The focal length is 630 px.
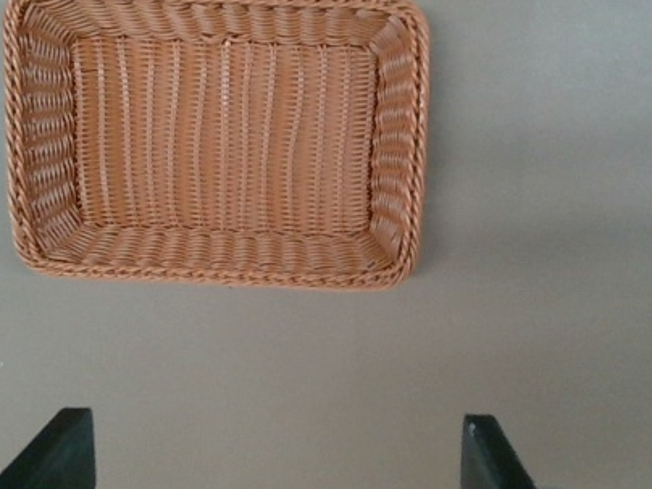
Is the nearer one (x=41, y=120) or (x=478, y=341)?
(x=41, y=120)

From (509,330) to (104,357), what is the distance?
15.66 inches

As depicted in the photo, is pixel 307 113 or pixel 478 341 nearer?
pixel 307 113

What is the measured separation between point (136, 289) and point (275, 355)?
149 millimetres

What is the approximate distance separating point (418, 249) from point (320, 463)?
0.255 m

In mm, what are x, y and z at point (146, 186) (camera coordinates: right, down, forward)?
(-167, -54, 578)

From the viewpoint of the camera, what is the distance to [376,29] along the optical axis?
52.7cm

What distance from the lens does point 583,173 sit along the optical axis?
1.938ft

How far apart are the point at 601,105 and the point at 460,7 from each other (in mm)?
161

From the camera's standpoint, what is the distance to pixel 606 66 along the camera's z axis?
57.1cm

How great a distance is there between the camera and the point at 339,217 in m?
0.590

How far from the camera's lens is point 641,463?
2.144 feet

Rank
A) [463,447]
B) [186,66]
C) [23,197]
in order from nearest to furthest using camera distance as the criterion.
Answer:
1. [463,447]
2. [23,197]
3. [186,66]

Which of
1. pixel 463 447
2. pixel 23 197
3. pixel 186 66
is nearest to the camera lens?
pixel 463 447

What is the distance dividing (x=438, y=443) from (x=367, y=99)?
350mm

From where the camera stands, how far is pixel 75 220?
1.886ft

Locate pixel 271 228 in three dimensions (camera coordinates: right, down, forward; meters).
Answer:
(-0.051, -0.016, 0.591)

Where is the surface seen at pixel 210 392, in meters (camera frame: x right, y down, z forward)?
(-0.114, 0.146, 0.625)

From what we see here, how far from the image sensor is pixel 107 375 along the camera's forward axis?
618 millimetres

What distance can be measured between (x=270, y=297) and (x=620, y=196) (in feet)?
1.144

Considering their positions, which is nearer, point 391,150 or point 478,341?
point 391,150

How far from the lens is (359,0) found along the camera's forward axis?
0.493 metres

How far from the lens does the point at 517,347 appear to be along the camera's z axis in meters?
0.624
